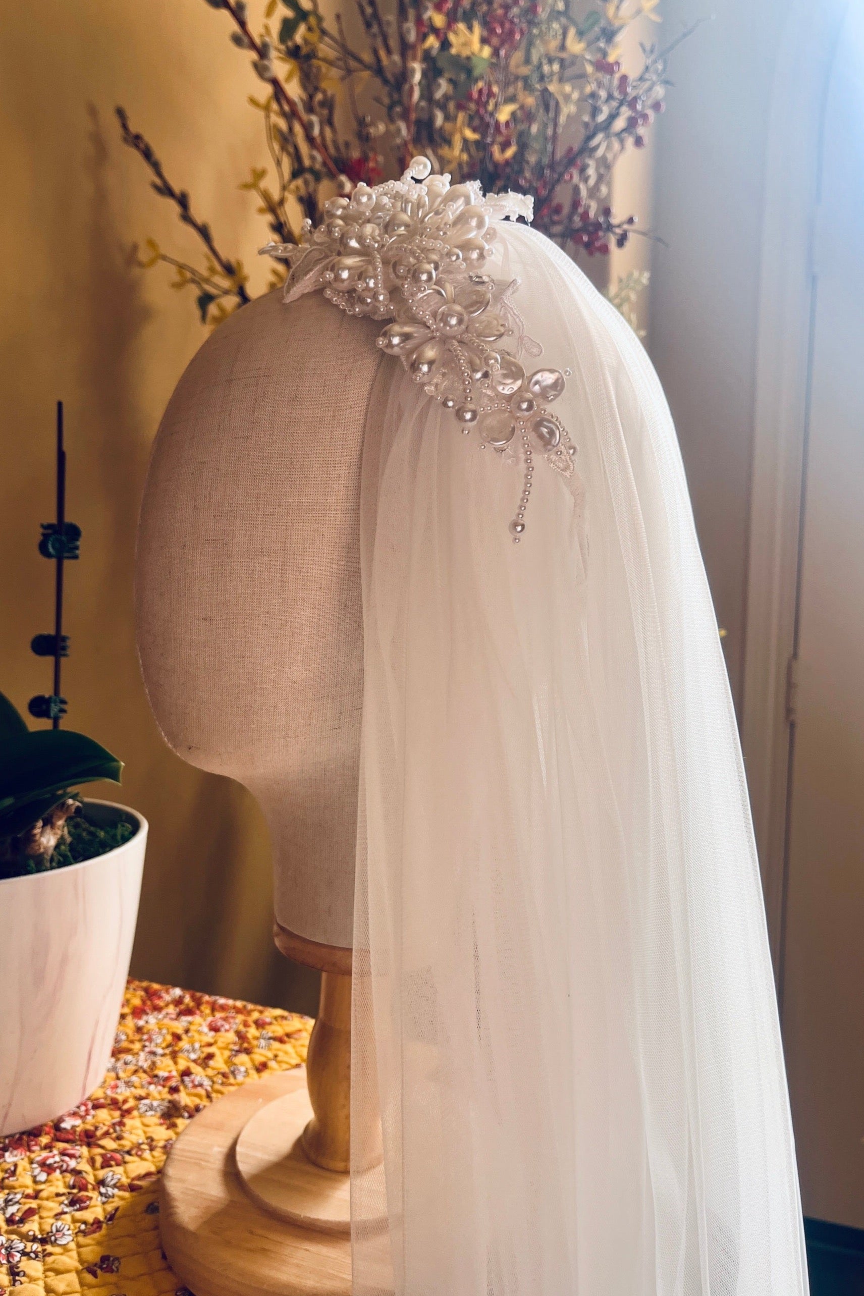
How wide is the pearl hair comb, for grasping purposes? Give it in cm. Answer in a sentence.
Measured across, the pearl hair comb comes to 7.8 centimeters.
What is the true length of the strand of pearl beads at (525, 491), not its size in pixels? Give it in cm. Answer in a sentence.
The span of the strand of pearl beads at (525, 491) along its longest direction is 4.2 centimeters.
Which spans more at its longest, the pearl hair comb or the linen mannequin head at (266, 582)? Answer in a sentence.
Looking at the pearl hair comb and the linen mannequin head at (266, 582), the one that is larger in reality is the linen mannequin head.
